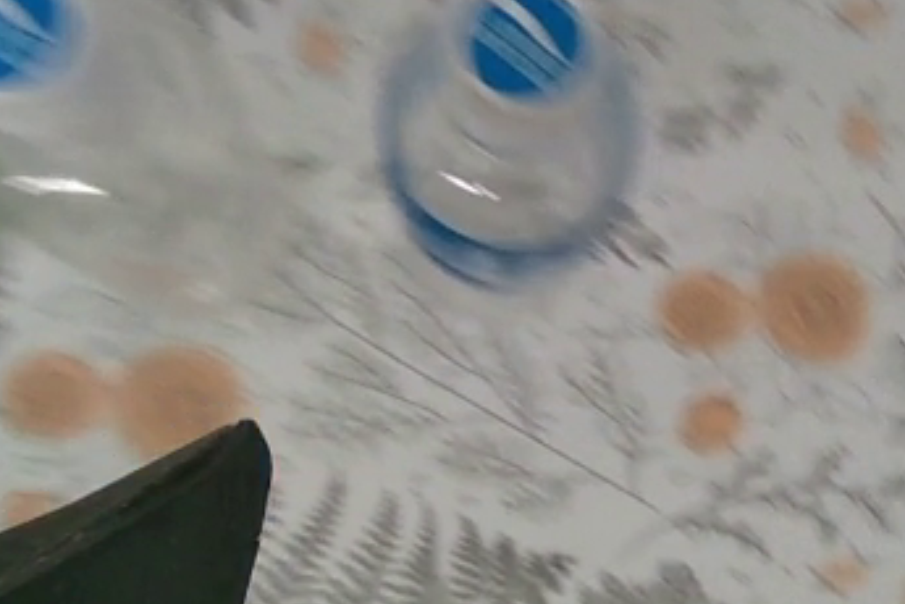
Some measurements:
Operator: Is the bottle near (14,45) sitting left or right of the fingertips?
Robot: left
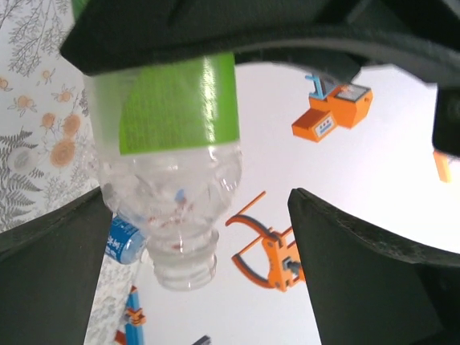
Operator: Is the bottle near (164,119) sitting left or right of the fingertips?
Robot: left
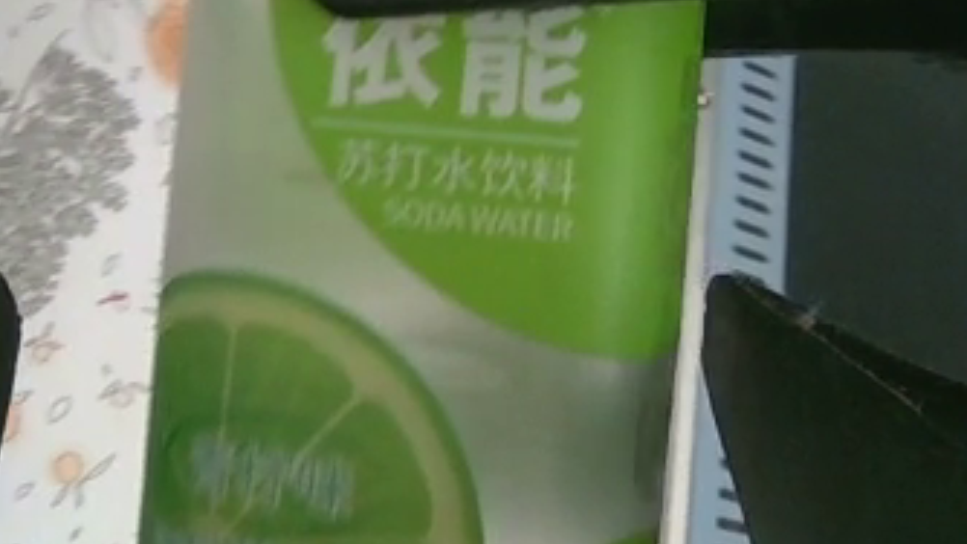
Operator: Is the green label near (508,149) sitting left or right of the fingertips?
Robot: right
